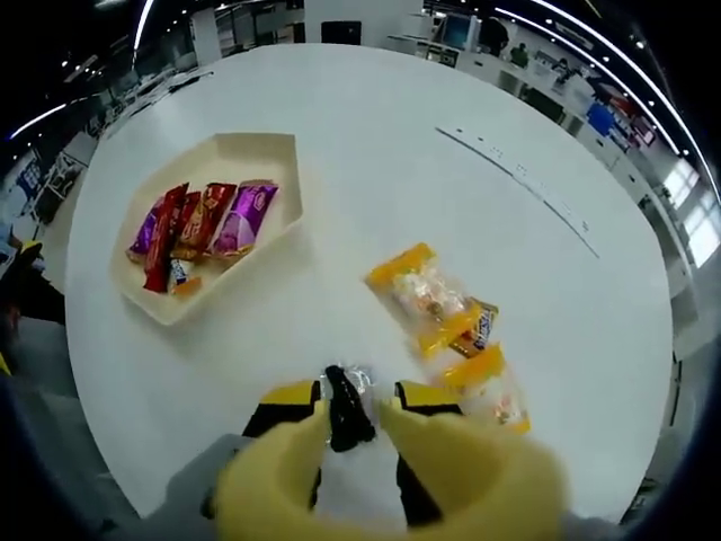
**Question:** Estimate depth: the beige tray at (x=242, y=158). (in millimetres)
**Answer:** roughly 212 millimetres

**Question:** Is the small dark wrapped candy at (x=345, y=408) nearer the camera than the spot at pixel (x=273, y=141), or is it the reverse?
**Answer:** the small dark wrapped candy at (x=345, y=408)

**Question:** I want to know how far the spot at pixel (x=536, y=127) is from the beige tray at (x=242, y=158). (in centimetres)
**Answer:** roughly 61.1 centimetres

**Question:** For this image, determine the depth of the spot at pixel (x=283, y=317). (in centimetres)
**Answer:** roughly 14.8 centimetres

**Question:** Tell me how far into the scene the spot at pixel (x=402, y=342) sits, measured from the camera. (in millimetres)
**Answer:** roughly 144 millimetres

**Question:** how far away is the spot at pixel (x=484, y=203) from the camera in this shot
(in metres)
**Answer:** roughly 0.207 metres

